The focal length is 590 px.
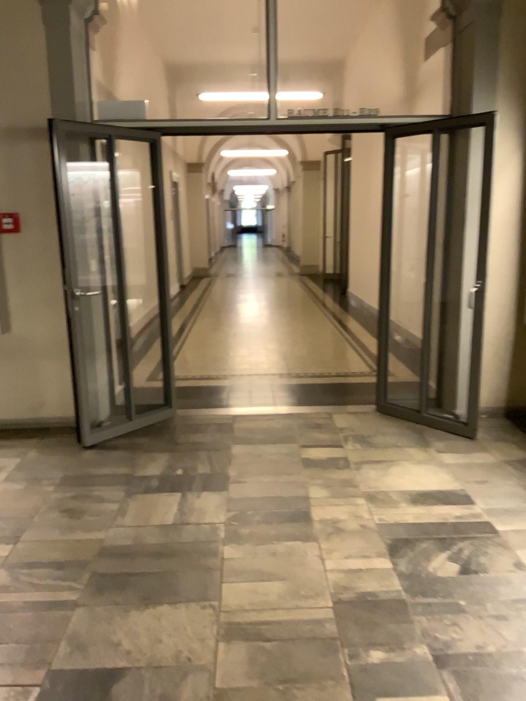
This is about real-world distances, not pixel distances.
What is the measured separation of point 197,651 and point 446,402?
294cm

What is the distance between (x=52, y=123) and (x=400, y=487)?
3.07 metres

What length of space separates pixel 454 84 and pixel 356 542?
124 inches

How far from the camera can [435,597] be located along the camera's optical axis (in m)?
2.36

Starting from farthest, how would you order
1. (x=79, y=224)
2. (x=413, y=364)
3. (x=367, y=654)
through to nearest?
(x=413, y=364)
(x=79, y=224)
(x=367, y=654)

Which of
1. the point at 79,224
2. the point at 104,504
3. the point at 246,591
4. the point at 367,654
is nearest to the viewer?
the point at 367,654

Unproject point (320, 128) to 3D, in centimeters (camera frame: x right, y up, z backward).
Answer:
(43, 155, -427)

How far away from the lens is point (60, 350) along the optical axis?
427 cm

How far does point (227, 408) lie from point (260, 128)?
2.11 m

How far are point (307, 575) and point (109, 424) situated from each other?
2174mm

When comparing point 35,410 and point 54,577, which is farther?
point 35,410

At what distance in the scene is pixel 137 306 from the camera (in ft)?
15.4

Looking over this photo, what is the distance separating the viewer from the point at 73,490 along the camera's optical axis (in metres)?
3.33

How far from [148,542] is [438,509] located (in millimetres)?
1478

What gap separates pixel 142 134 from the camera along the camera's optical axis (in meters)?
4.05

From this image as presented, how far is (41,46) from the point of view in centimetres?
389

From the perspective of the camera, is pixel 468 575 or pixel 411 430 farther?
pixel 411 430

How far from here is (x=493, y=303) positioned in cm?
427

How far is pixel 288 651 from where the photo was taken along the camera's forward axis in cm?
209

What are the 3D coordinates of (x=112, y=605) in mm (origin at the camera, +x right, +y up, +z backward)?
(-598, -1049, -2354)

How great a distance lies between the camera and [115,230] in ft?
13.2

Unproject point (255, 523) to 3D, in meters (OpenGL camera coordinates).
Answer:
(-0.04, -0.90, -2.94)

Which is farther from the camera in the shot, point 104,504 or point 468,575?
point 104,504
